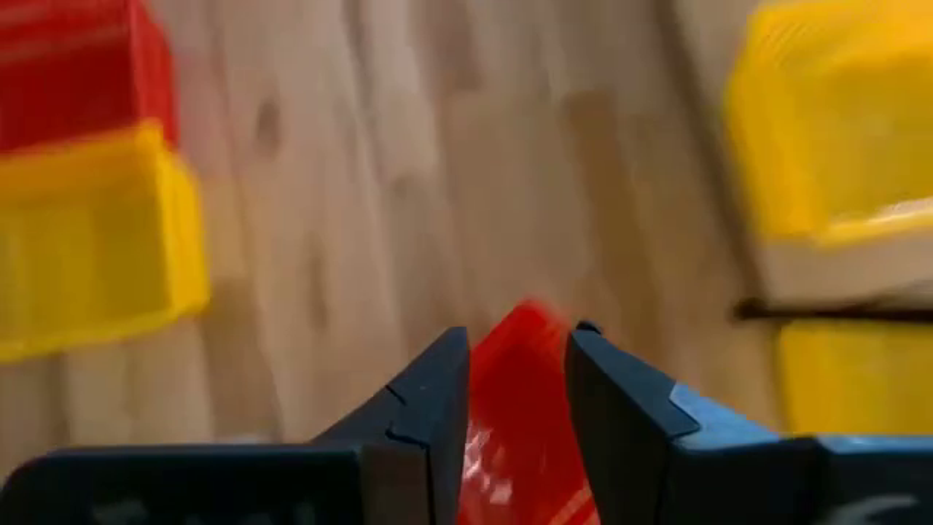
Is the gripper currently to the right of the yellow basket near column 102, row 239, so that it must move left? yep
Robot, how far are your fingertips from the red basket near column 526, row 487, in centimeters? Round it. 20 centimeters
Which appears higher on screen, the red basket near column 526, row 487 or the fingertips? the fingertips
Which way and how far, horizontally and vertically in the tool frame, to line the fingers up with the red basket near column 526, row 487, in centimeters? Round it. right 2 centimeters, down 16 centimeters
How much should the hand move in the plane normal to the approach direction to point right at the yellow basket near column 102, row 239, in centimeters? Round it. left 26 centimeters, down 4 centimeters
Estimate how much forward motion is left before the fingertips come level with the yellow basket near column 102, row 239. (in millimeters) 198 millimeters
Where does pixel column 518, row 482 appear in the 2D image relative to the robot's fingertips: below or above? below
